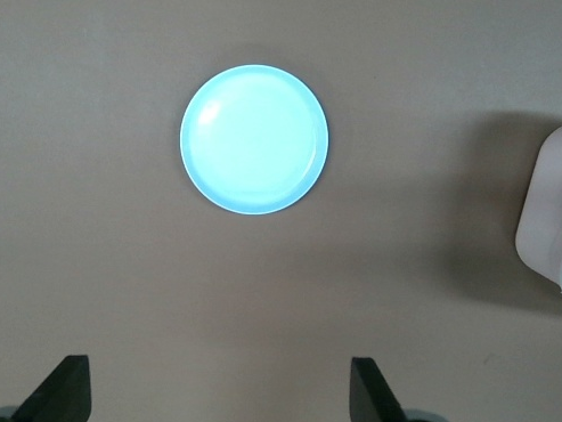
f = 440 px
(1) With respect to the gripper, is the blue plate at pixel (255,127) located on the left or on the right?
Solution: right
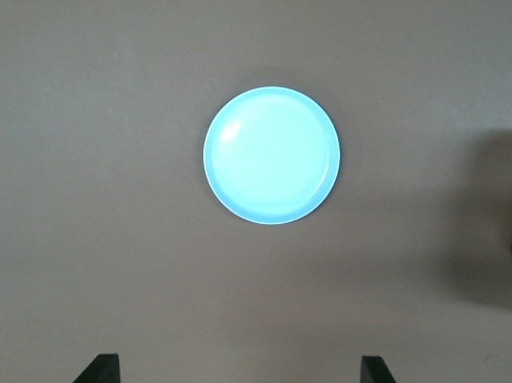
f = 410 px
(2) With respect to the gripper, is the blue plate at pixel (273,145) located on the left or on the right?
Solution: right
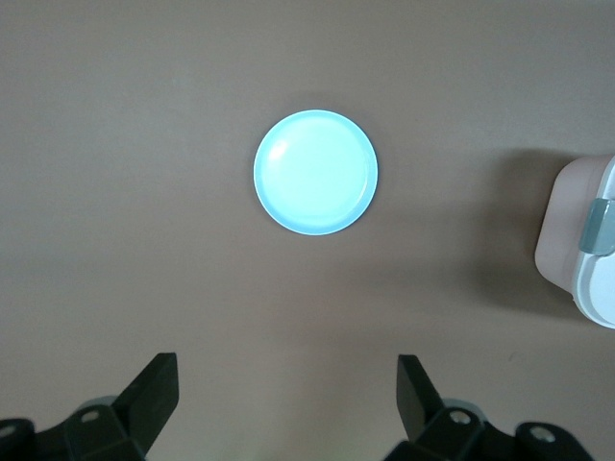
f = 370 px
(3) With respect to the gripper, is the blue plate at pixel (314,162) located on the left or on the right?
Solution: right
